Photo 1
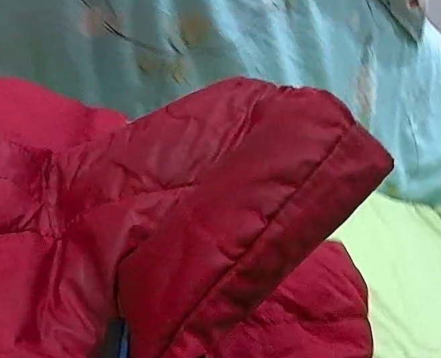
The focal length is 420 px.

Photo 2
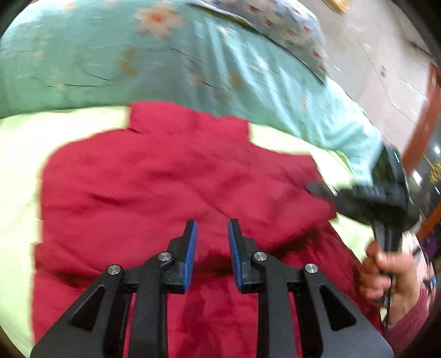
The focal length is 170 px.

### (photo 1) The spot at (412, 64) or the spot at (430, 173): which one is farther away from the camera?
The spot at (430, 173)

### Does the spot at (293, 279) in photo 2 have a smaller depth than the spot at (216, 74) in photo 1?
Yes

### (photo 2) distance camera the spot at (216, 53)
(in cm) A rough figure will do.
32 centimeters

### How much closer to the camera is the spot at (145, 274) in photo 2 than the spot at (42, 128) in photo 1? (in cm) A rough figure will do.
22 centimeters

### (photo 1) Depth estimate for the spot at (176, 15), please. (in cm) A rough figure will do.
39 centimeters

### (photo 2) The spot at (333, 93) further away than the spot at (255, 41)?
Yes

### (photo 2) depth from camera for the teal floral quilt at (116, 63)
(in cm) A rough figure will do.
25 centimeters

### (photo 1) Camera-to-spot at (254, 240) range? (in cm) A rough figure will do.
10 centimeters

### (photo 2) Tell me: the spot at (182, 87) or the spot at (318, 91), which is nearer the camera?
The spot at (182, 87)

